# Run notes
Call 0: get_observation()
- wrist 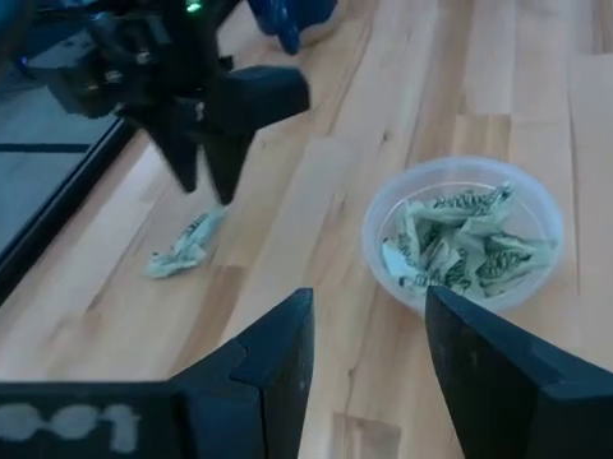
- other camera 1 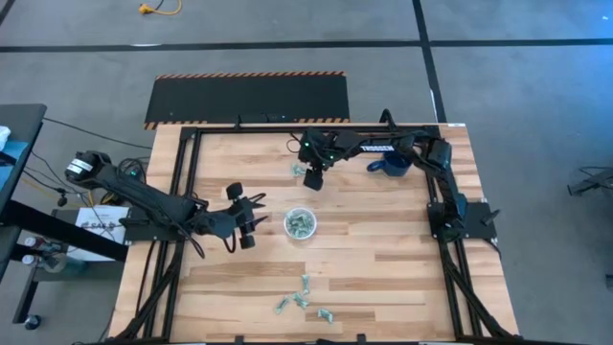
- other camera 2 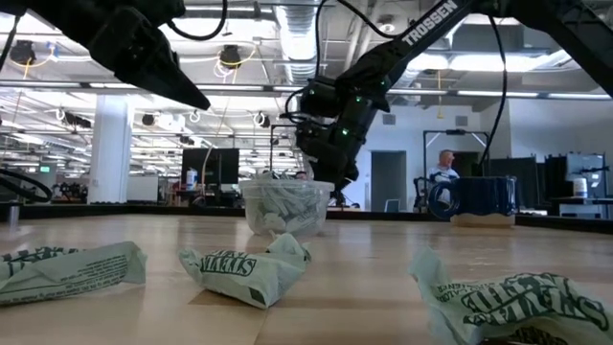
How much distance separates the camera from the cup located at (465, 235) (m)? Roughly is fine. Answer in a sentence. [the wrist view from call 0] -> Looking through the camera, the cup located at (465, 235) is about 0.22 meters away.
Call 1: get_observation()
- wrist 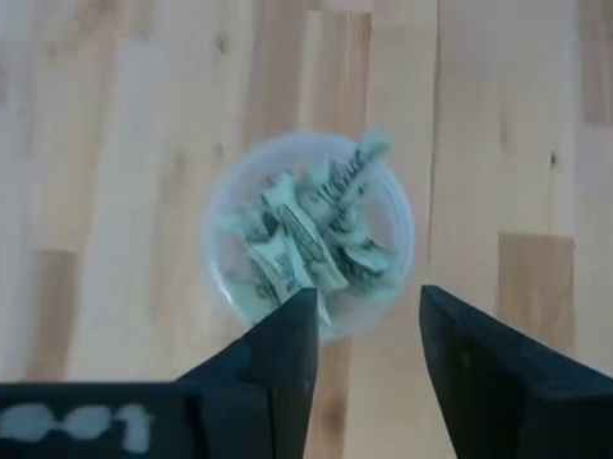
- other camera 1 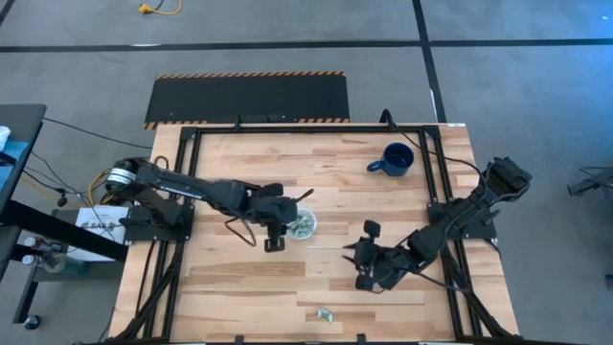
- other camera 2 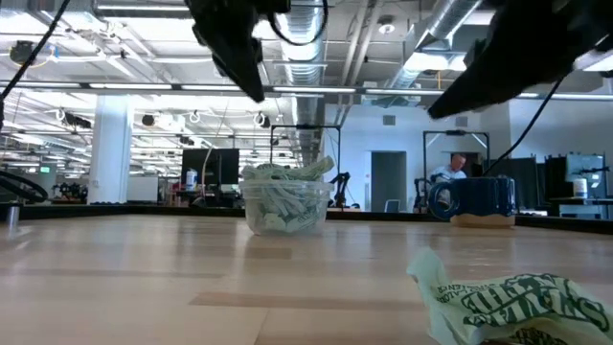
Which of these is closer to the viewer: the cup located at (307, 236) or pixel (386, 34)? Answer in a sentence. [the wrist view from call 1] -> Of the two, the cup located at (307, 236) and pixel (386, 34), the one nearest the camera is the cup located at (307, 236).
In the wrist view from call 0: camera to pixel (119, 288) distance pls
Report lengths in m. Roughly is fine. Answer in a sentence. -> From where the picture was taken, pixel (119, 288) is about 0.35 meters away.
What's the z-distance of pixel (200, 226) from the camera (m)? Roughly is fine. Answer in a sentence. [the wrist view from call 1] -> The estimated depth of pixel (200, 226) from the camera is 0.27 meters.
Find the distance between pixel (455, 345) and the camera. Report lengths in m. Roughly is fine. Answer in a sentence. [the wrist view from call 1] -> Along the camera's viewing axis, pixel (455, 345) is 0.08 meters out.
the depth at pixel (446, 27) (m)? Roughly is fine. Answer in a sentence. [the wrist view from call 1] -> The camera is separated from pixel (446, 27) by 0.27 meters.
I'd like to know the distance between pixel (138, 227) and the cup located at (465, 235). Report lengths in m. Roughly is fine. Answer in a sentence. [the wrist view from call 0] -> The distance separating pixel (138, 227) and the cup located at (465, 235) is roughly 0.29 meters.
